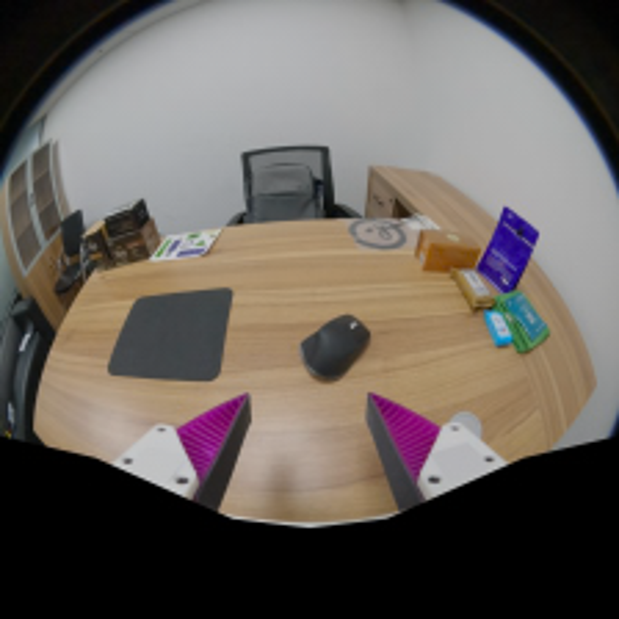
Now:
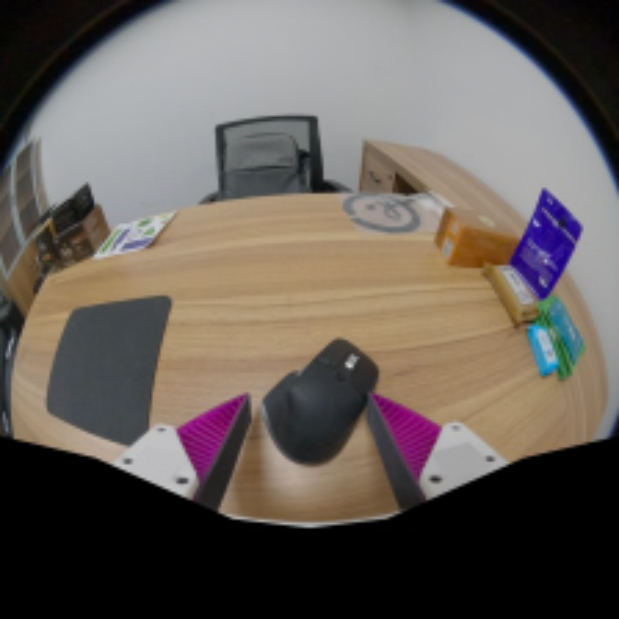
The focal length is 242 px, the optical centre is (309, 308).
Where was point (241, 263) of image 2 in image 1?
[280, 269]
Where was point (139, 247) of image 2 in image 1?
[194, 255]
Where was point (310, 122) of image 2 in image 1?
[323, 152]
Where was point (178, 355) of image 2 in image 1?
[242, 322]
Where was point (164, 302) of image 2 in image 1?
[226, 292]
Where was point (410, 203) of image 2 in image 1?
[400, 225]
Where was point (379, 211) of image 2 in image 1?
[375, 233]
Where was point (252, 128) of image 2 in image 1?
[273, 157]
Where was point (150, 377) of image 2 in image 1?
[222, 336]
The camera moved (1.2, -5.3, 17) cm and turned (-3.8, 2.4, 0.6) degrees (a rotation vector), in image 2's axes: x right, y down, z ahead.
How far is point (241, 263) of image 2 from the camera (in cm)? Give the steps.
Match in image 1: (280, 269)
Lens distortion: small
With the camera's turn undone = (280, 269) rotated by (3.8, -2.4, -0.6) degrees = (269, 252)
Disparity in x = 269 - 241 = 28 px
Pixels from centre = 269 - 309 = -40 px
Depth = (focal length · move right - pixels from centre · move ahead) / disparity = (242 · 1.2 - (-40) · 17) / 28 = (290.4 - (-680)) / 28 = 970.4 / 28 = 34.7 cm
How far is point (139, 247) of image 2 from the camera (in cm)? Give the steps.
Match in image 1: (194, 255)
Lens distortion: too large to triangulate
Depth ≈ 38.0 cm
